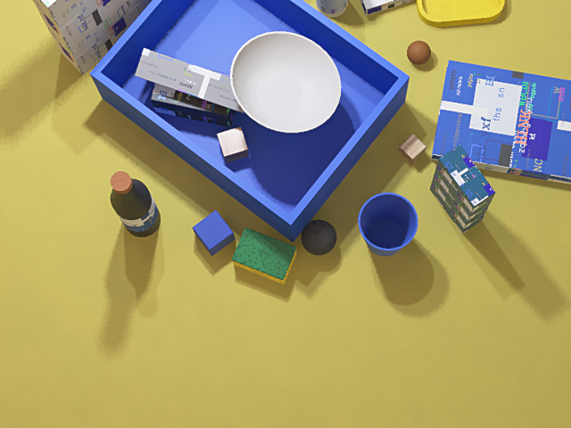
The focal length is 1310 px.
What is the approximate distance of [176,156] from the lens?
213.7 centimetres

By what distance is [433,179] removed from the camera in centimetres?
204.9

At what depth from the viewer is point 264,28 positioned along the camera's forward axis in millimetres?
2184

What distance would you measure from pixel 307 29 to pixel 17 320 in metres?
0.661

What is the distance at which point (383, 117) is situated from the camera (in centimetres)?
206.4

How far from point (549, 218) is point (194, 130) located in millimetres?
590

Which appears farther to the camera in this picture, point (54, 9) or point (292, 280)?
point (292, 280)

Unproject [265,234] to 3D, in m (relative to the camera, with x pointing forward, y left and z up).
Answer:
(2.101, 0.032, -0.032)

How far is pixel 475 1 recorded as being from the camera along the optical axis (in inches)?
86.01

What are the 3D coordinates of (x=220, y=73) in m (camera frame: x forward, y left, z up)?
(2.102, 0.104, 0.226)

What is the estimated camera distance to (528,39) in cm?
216.9

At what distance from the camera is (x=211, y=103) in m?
2.090

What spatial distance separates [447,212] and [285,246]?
268 millimetres

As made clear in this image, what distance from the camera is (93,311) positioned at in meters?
2.079

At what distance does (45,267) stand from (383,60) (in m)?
0.630

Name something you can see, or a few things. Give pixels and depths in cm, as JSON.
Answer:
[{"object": "cube", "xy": [233, 144], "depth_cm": 209.5}, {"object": "block", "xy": [213, 233], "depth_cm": 205.6}]

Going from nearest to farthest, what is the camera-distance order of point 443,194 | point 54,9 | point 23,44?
1. point 54,9
2. point 443,194
3. point 23,44
